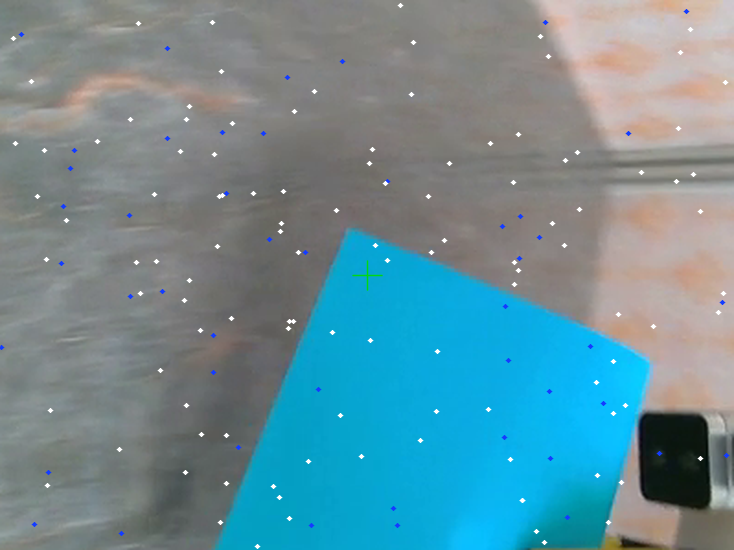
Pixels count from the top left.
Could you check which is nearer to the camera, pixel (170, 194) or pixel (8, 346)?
pixel (8, 346)
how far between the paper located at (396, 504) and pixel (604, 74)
~590 millimetres
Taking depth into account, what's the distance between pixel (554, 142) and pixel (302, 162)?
~371 millimetres
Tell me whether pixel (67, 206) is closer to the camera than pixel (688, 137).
yes
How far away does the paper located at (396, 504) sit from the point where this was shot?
~259 millimetres
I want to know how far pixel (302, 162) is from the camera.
~351 millimetres
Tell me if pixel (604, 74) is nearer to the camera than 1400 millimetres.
yes
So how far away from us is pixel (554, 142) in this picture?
~660 millimetres
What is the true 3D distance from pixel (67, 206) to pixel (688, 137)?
~749 millimetres
